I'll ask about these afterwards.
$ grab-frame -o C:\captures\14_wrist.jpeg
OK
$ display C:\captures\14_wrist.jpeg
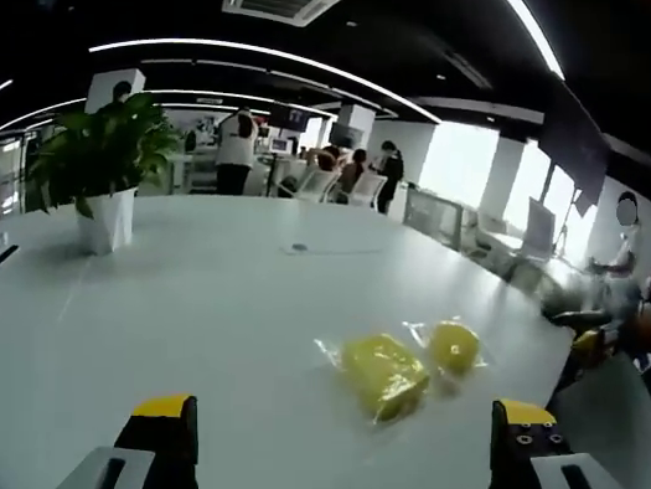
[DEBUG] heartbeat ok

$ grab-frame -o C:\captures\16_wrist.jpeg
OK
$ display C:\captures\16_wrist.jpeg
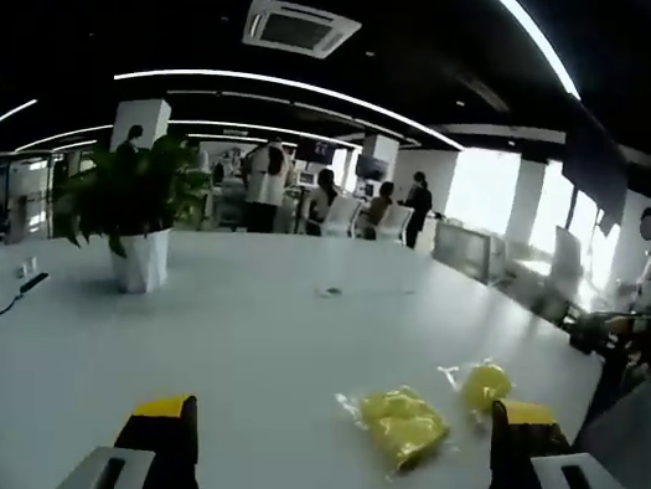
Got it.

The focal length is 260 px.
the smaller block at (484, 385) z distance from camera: 0.287 metres
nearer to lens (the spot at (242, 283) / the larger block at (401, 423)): the larger block at (401, 423)
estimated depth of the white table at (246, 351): 0.356 metres
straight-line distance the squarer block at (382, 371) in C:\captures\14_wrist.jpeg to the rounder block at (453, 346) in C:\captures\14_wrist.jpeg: 0.145 metres
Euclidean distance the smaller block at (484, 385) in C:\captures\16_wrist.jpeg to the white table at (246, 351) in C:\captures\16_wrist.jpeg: 0.359 metres
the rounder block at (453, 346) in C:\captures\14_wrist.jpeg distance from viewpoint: 0.324 metres
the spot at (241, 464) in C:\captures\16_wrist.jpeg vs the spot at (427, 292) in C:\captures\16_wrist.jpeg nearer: the spot at (241, 464) in C:\captures\16_wrist.jpeg
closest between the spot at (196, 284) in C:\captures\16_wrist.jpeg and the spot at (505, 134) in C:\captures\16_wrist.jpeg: the spot at (196, 284) in C:\captures\16_wrist.jpeg
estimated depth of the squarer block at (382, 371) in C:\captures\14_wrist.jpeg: 0.249 metres
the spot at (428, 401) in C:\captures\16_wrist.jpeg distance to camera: 0.299 metres
